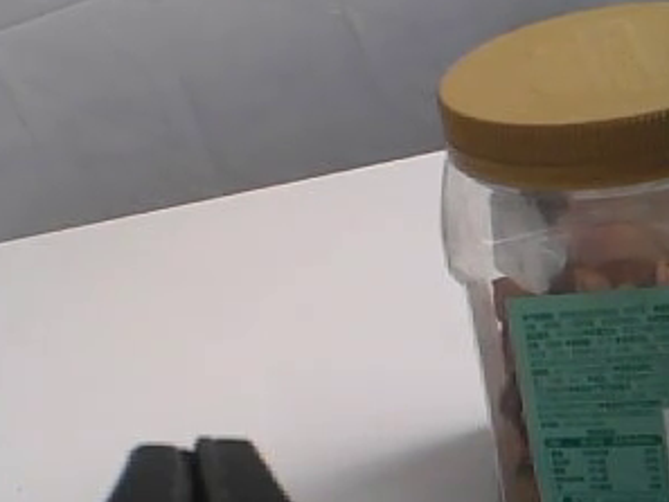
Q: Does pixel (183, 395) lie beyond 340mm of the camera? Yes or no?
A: yes
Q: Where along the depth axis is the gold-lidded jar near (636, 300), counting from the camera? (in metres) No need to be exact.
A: ~0.30m
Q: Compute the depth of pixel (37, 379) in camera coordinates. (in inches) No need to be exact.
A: ~21in
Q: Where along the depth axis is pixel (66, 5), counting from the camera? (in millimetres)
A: ~760mm
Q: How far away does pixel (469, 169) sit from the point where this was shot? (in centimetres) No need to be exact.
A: ~30cm
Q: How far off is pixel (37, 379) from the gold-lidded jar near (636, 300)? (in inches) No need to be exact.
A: ~13in
